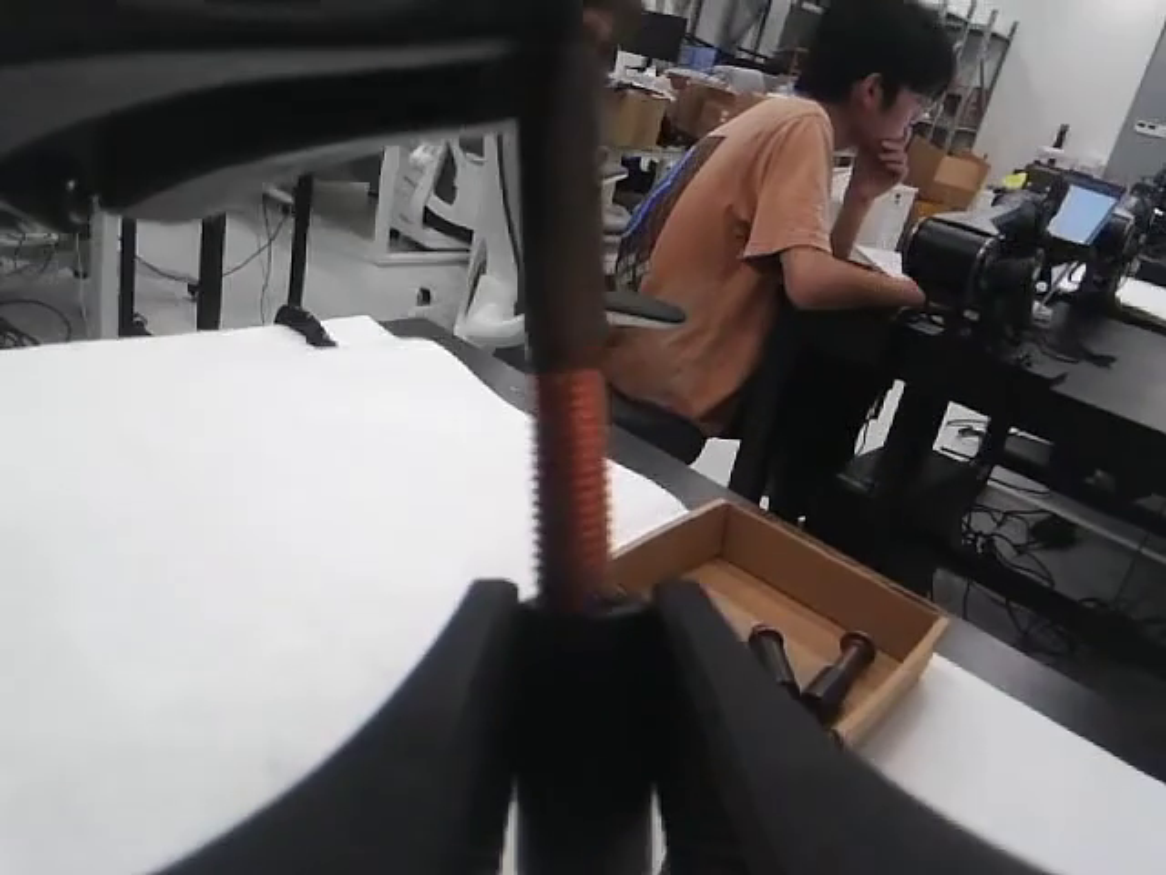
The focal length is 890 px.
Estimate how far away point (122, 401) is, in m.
0.632
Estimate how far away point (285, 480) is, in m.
0.582
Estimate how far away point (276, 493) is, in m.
0.564
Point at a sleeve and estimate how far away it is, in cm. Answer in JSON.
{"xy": [791, 183], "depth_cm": 146.2}
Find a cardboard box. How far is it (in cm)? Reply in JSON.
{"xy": [633, 113], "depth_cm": 336.3}
